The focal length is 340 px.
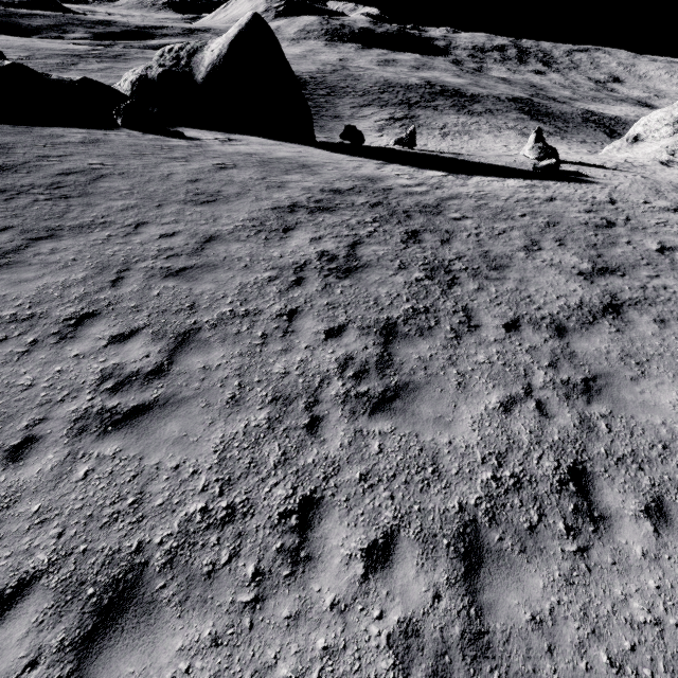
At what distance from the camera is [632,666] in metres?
3.61

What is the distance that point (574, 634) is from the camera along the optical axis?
3.77 m

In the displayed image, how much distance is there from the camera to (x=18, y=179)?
10922 millimetres

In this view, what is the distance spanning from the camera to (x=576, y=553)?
14.4ft

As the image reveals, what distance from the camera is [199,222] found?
10.1 m

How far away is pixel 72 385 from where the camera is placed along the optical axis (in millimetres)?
5621

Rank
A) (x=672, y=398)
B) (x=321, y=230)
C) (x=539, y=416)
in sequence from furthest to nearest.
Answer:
1. (x=321, y=230)
2. (x=672, y=398)
3. (x=539, y=416)

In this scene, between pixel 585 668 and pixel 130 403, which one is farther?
pixel 130 403

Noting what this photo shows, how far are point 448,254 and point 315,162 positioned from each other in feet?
32.5

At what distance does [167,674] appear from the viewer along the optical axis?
327 cm

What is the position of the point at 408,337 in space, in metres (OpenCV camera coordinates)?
(1.48, -0.03, 7.23)

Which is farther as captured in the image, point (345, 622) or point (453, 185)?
point (453, 185)

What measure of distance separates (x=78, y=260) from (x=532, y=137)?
89.6ft

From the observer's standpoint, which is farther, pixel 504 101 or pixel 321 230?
pixel 504 101

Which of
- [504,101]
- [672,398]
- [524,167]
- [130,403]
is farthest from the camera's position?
[504,101]

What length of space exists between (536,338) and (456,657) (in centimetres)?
614

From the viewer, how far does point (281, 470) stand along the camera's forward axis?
4.86 meters

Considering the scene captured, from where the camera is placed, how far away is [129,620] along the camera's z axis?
11.6 ft

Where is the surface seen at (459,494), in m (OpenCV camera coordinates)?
(1.71, 2.21, 4.83)

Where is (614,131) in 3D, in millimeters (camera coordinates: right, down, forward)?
(53728, -40322, 66000)

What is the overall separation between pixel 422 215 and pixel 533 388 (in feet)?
26.0

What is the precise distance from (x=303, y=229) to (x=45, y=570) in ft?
30.4

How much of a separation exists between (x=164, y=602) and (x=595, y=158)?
3774cm
